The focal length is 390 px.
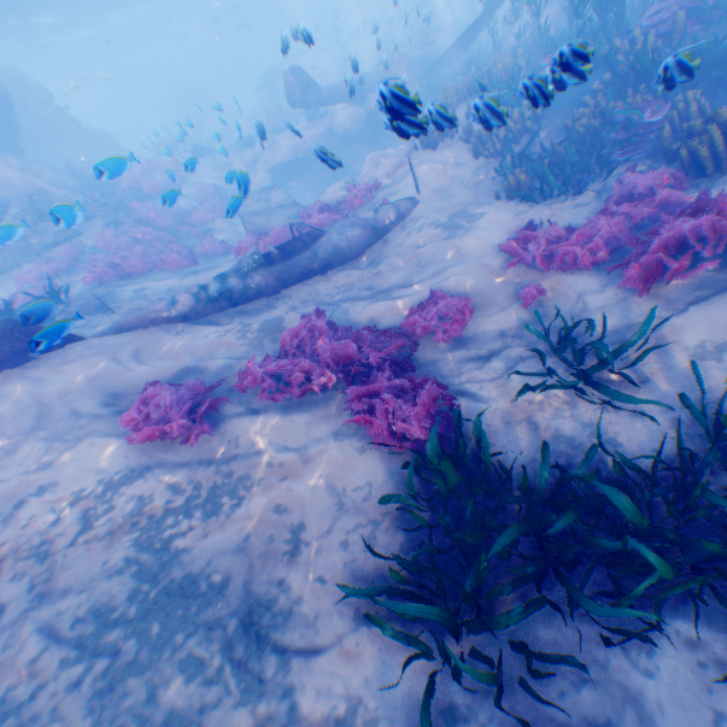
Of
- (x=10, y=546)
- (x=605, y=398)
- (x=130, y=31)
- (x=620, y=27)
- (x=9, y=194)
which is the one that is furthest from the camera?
(x=130, y=31)

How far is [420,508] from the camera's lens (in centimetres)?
449

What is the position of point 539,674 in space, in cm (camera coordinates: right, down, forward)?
(127, 224, 279)

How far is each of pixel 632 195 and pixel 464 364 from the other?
437 cm

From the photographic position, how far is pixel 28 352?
24.7 feet

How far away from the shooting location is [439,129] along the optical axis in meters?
6.01

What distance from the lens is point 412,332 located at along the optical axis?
675 centimetres

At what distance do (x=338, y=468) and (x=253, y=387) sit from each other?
2048 mm

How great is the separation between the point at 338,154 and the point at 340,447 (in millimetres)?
21182

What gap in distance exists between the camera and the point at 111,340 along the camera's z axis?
8.02 metres

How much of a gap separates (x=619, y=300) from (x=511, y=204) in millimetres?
4528

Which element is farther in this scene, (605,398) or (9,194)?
(9,194)

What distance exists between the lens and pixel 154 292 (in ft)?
33.7

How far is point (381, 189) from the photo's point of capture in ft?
40.5

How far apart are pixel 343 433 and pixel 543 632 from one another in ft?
10.6

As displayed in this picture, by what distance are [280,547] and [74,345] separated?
6364mm

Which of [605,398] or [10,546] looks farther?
[10,546]

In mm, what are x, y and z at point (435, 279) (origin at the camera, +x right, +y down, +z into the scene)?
(1497, -1752, 7936)

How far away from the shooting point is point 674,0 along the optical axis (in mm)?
8615

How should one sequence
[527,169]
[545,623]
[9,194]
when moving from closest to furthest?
1. [545,623]
2. [527,169]
3. [9,194]

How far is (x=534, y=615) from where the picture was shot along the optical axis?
3535mm

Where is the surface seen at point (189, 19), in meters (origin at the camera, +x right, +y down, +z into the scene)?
(-27.54, -54.58, 60.97)

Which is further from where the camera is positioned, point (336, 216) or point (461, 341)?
point (336, 216)
